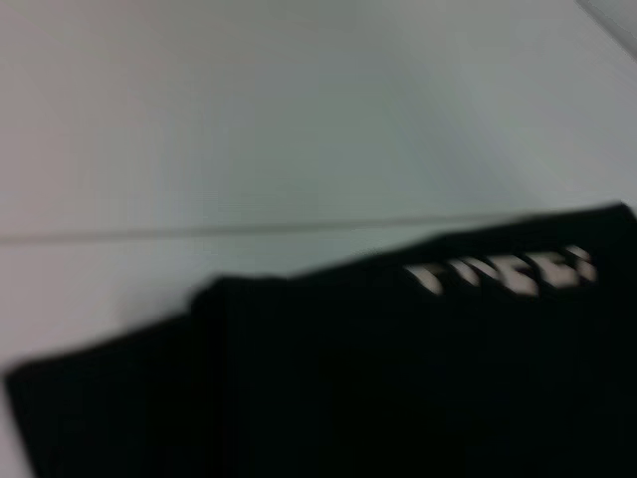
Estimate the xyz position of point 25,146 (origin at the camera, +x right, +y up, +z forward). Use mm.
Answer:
(-152, 50, 325)

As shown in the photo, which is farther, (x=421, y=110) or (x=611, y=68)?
(x=611, y=68)

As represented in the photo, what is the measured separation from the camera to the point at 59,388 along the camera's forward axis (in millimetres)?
246

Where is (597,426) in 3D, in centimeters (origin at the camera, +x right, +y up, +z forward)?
(16.7, -10.8, 35.8)

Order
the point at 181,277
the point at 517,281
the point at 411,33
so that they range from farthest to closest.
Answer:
1. the point at 411,33
2. the point at 517,281
3. the point at 181,277

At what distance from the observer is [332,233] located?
0.379 metres

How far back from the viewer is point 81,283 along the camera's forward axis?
0.286 m

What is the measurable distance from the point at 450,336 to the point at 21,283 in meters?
0.226

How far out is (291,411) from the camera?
0.889ft

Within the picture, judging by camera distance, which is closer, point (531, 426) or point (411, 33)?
point (531, 426)

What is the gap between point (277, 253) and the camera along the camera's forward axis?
34.8 centimetres

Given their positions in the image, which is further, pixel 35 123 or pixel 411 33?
pixel 411 33

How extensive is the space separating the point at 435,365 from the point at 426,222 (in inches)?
4.95

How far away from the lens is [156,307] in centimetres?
29.4

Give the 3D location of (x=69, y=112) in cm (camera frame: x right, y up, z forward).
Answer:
(-14.1, 7.5, 35.5)

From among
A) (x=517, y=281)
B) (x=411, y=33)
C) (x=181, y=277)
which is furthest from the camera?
(x=411, y=33)

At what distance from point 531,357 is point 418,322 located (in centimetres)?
8.0

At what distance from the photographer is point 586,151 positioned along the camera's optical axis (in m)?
0.610

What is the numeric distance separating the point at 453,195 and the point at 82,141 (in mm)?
265

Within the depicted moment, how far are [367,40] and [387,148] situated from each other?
0.522 ft

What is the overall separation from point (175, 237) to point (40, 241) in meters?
0.066

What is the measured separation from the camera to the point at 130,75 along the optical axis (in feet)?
1.311

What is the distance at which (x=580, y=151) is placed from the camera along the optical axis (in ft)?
1.984
